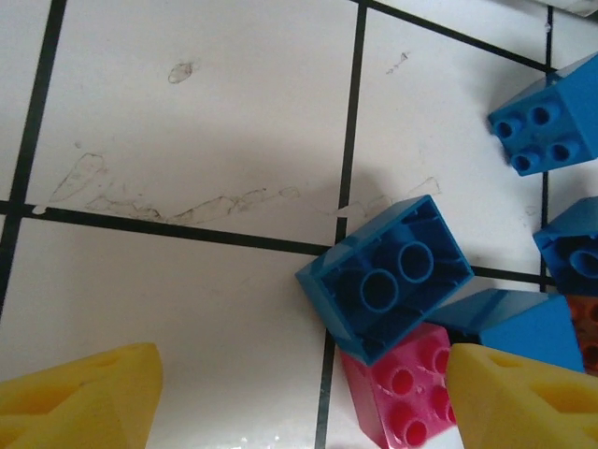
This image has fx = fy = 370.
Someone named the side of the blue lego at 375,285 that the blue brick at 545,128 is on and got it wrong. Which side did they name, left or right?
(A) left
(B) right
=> A
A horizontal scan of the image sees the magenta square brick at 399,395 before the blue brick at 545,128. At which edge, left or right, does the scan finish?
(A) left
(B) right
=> B
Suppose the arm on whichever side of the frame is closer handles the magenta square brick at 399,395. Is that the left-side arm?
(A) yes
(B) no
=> B
